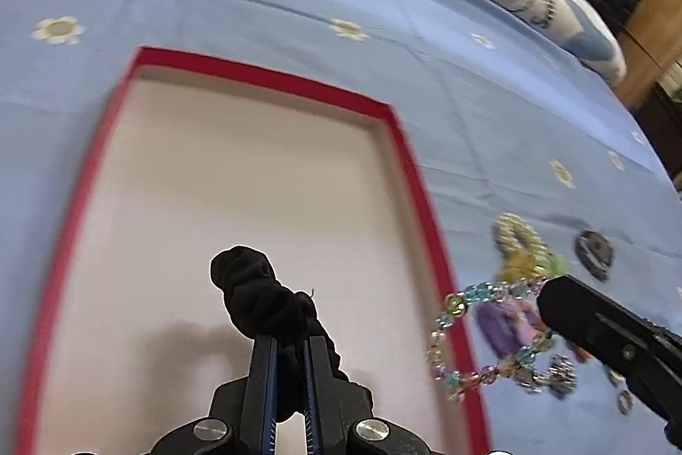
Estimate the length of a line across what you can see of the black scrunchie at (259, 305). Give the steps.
Physical size ≈ 2.3 cm
Edge pixels: (249, 337), (314, 306)
Apparent size = √((314 − 249)² + (337 − 306)²) = 72 px
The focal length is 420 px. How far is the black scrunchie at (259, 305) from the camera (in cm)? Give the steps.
Distance from the camera = focal length × physical size / apparent size = 420 × 2.3 / 72 = 13.4 cm
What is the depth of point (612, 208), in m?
0.48
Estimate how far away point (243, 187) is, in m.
0.26
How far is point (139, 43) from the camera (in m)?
0.31
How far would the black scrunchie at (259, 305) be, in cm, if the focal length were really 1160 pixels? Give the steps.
Distance from the camera = focal length × physical size / apparent size = 1160 × 2.3 / 72 = 37.1 cm
